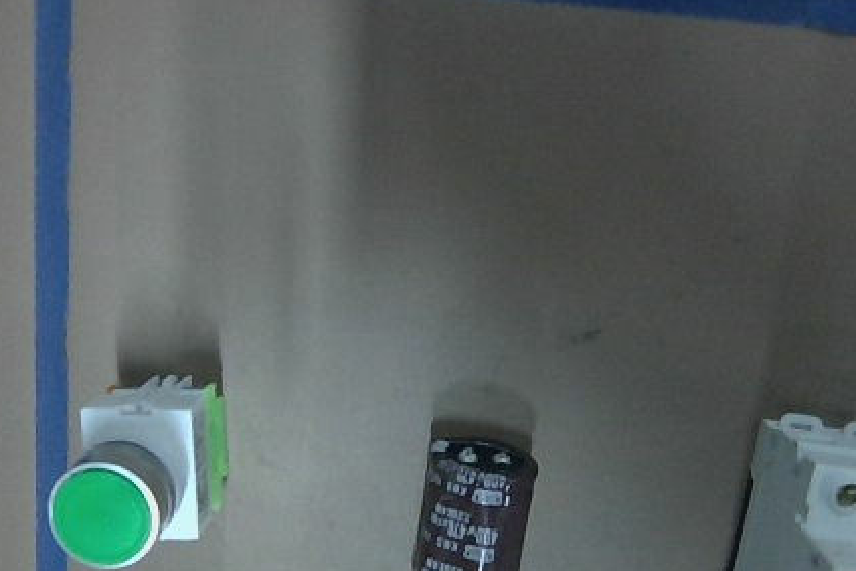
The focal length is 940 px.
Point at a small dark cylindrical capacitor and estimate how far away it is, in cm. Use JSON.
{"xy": [480, 480], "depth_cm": 25.1}
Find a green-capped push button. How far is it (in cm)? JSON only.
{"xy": [102, 515], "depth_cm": 22.5}
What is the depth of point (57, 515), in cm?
22.7
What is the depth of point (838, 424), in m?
0.270
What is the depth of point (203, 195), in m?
0.267
